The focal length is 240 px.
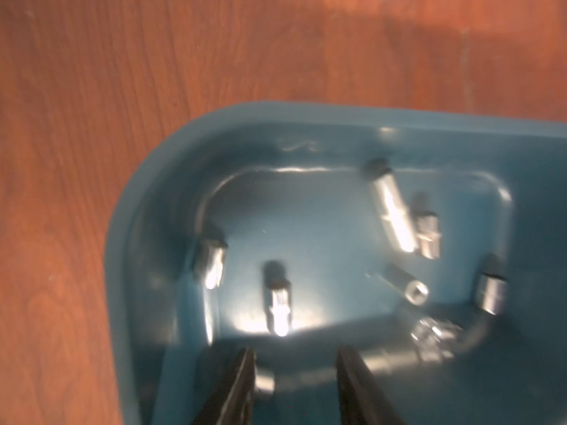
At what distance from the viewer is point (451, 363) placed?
172 millimetres

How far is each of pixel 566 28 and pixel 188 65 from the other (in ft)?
0.842

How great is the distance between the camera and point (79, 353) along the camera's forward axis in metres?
0.143

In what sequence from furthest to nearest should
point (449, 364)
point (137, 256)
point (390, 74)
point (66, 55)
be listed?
point (449, 364) > point (390, 74) > point (66, 55) > point (137, 256)

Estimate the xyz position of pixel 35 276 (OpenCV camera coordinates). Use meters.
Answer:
(-0.128, 0.031, 0.133)

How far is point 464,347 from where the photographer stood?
0.586 ft

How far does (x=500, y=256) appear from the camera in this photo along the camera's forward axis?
0.588ft

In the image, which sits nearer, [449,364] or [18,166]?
[18,166]

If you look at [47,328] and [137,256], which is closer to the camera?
[137,256]

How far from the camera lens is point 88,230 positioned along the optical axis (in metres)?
0.133

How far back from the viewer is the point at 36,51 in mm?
117

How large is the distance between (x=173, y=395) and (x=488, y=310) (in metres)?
0.215

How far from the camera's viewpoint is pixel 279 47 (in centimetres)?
13.2

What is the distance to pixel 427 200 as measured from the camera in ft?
0.528

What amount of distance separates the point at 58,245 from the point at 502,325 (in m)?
0.295

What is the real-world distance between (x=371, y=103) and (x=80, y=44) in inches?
5.92

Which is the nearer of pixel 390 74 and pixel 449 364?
pixel 390 74

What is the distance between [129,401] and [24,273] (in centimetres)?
10.0

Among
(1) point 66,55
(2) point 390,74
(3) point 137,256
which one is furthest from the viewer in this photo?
(2) point 390,74

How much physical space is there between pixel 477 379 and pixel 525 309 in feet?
0.195

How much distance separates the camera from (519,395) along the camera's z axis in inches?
5.71

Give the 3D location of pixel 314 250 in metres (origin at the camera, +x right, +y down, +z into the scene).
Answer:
(0.021, 0.023, 0.153)

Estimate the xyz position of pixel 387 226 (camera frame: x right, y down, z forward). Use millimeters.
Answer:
(67, 9, 150)
